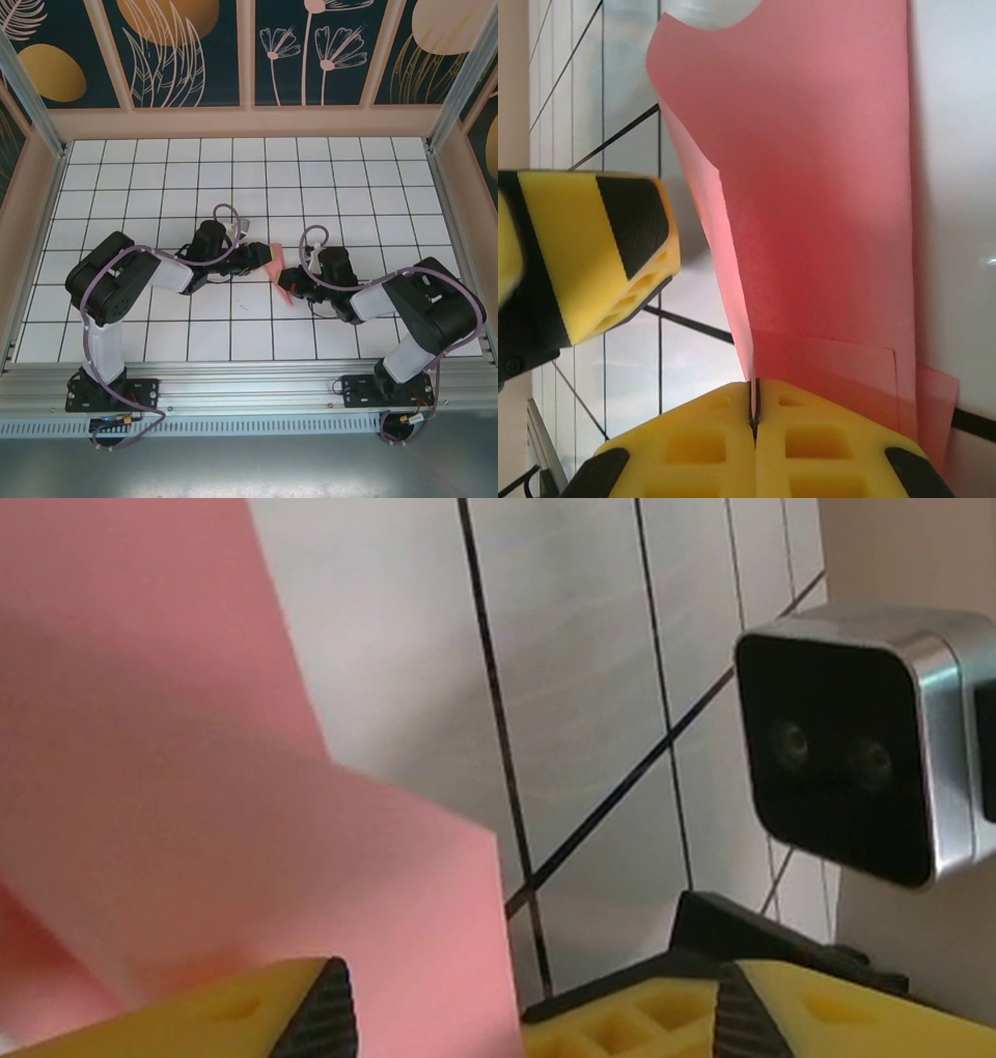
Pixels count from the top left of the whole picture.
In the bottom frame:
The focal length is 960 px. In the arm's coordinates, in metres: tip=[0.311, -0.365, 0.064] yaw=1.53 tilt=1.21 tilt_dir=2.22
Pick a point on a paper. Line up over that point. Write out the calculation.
Paper: at (66, 624)
Spot straight below the gripper: (143, 967)
Gap right in the picture ≈ -0.017 m
Gap up in the picture ≈ 0.039 m
Picture right, in the arm's axes = (cos(yaw), sin(yaw)) = (cos(1.53), sin(1.53)) = (0.041, 0.999)
Picture up, in the arm's axes = (-sin(yaw), cos(yaw)) = (-0.999, 0.041)
Move = gap right * picture right + gap up * picture up = -0.017 * (0.041, 0.999) + 0.039 * (-0.999, 0.041) = (-0.040, -0.015) m
Target = tip + move = (0.311, -0.365) + (-0.040, -0.015) = (0.271, -0.380) m
Length of the move = sqrt((-0.040)^2 + (-0.015)^2) = 0.043 m
Lined up before the move (within 0.02 m)? 0.043 >= 0.02, so no
